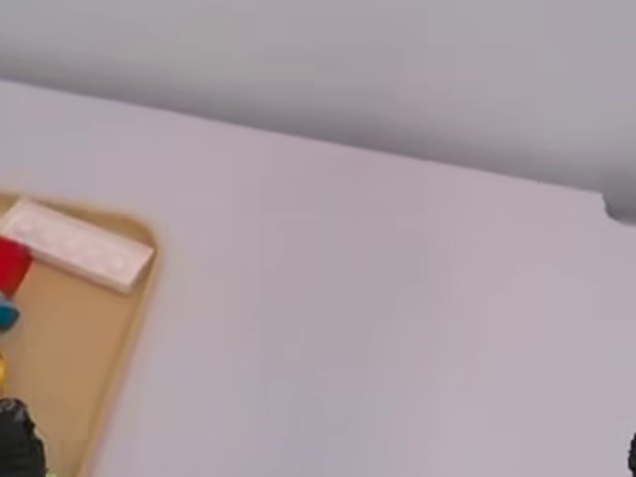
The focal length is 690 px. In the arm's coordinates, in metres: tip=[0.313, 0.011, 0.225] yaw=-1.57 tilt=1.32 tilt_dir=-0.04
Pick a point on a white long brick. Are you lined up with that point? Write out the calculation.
White long brick: pixel (71, 244)
Where the gripper would land, going straight down: below the image
Error right in the image ≈ -0.126 m
Error up in the image ≈ 0.250 m
Image right, in the arm's axes = (cos(yaw), sin(yaw)) = (cos(-1.57), sin(-1.57)) = (0.001, -1.000)
Image up, in the arm's axes = (-sin(yaw), cos(yaw)) = (1.000, 0.001)
Move = error right × image right + error up × image up = -0.126 × (0.001, -1.000) + 0.250 × (1.000, 0.001) = (0.250, 0.126) m
Target = tip + move = (0.313, 0.011) + (0.250, 0.126) = (0.563, 0.137) m
Length of the move = √(0.250² + 0.126²) = 0.280 m
Lined up (within 0.02 m)? 0.280 ≥ 0.02, so no
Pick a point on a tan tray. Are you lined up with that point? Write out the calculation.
Tan tray: pixel (82, 371)
Where the gripper would land, going straight down: below the image
Error right in the image ≈ -0.101 m
Error up in the image ≈ 0.172 m
Image right, in the arm's axes = (cos(yaw), sin(yaw)) = (cos(-1.57), sin(-1.57)) = (0.001, -1.000)
Image up, in the arm's axes = (-sin(yaw), cos(yaw)) = (1.000, 0.001)
Move = error right × image right + error up × image up = -0.101 × (0.001, -1.000) + 0.172 × (1.000, 0.001) = (0.172, 0.101) m
Target = tip + move = (0.313, 0.011) + (0.172, 0.101) = (0.485, 0.112) m
Length of the move = √(0.172² + 0.101²) = 0.199 m
Lined up (within 0.02 m)? 0.199 ≥ 0.02, so no
